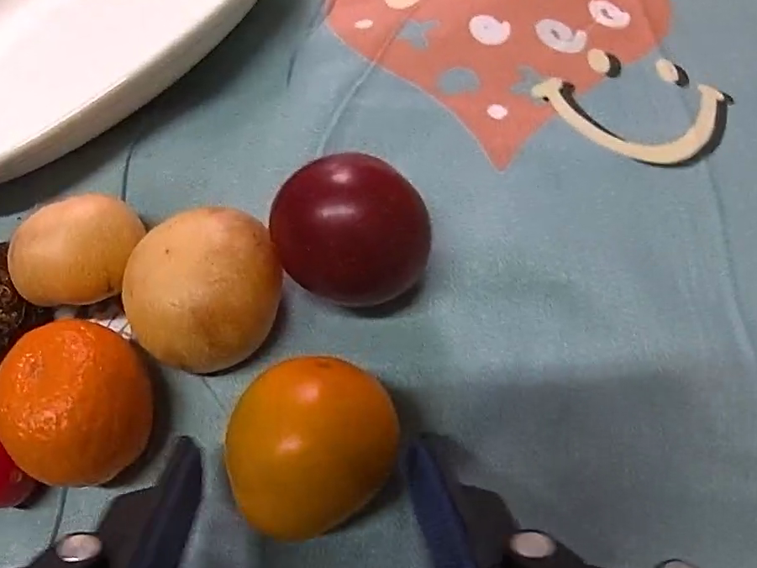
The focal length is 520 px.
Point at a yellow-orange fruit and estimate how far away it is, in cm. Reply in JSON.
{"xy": [312, 444], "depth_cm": 10.1}
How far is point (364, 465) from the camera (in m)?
0.104
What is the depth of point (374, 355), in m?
0.137
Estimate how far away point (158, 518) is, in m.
0.087
